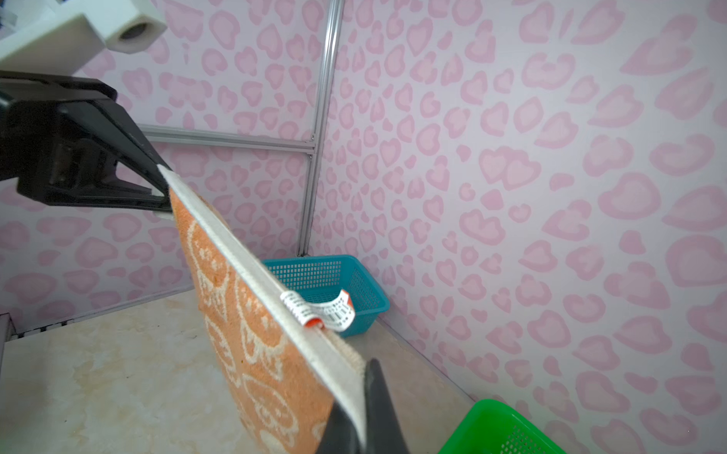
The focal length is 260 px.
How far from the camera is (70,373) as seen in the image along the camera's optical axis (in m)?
0.48

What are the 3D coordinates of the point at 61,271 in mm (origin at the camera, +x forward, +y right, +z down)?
(594, -701, 97)

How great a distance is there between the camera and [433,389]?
24.71 inches

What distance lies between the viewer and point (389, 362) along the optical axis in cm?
67.1

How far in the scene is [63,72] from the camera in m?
0.17

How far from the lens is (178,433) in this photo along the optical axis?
44.1 cm

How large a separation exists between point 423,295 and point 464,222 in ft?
0.73

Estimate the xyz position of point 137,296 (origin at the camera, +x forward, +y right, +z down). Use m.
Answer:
(0.718, -0.631, 0.182)

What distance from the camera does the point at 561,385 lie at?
52.2cm

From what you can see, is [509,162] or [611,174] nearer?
[611,174]

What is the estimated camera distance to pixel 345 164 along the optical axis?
2.815ft

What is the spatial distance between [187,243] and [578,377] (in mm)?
677

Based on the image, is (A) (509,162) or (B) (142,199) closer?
(B) (142,199)

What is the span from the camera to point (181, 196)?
16.0 centimetres

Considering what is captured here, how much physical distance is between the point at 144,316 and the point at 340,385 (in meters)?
0.77

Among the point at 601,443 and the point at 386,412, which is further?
the point at 601,443

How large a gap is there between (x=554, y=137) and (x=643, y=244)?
0.22 m
